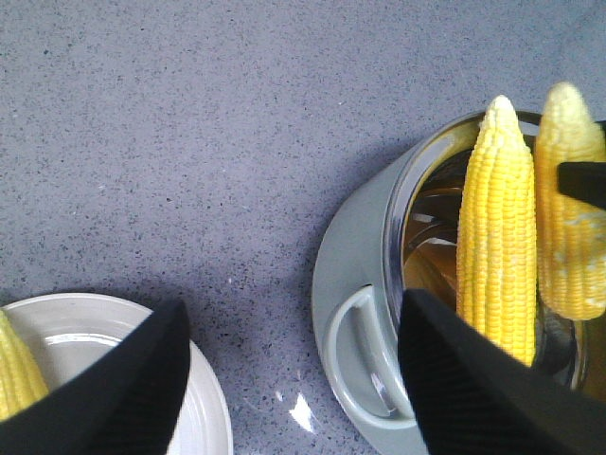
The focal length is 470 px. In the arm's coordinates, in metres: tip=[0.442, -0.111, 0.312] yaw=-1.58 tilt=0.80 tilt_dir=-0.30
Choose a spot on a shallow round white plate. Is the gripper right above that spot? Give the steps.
Shallow round white plate: at (68, 329)
Where the gripper would land: (189, 367)
Offset right in the image ~ -0.078 m
Offset up in the image ~ 0.021 m
Image right, in the arm's axes = (cos(yaw), sin(yaw)) = (cos(-1.58), sin(-1.58)) = (-0.009, -1.000)
Image up, in the arm's axes = (-sin(yaw), cos(yaw)) = (1.000, -0.009)
Move = offset right * image right + offset up * image up = -0.078 * (-0.009, -1.000) + 0.021 * (1.000, -0.009) = (0.022, 0.078) m
New position = tip + move = (0.442, -0.111) + (0.022, 0.078) = (0.464, -0.033) m
Length of the move = sqrt(0.022**2 + 0.078**2) = 0.081 m
Lined up (within 0.02 m)? 0.081 >= 0.02, so no
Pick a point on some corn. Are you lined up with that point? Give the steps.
Corn: at (571, 225)
Where the gripper would land: (189, 367)
Offset right in the image ~ 0.225 m
Offset up in the image ~ 0.087 m
Image right, in the arm's axes = (cos(yaw), sin(yaw)) = (cos(-1.58), sin(-1.58)) = (-0.009, -1.000)
Image up, in the arm's axes = (-sin(yaw), cos(yaw)) = (1.000, -0.009)
Move = offset right * image right + offset up * image up = 0.225 * (-0.009, -1.000) + 0.087 * (1.000, -0.009) = (0.085, -0.226) m
New position = tip + move = (0.442, -0.111) + (0.085, -0.226) = (0.527, -0.337) m
Length of the move = sqrt(0.085**2 + (-0.226)**2) = 0.241 m
Lined up (within 0.02 m)? 0.241 >= 0.02, so no
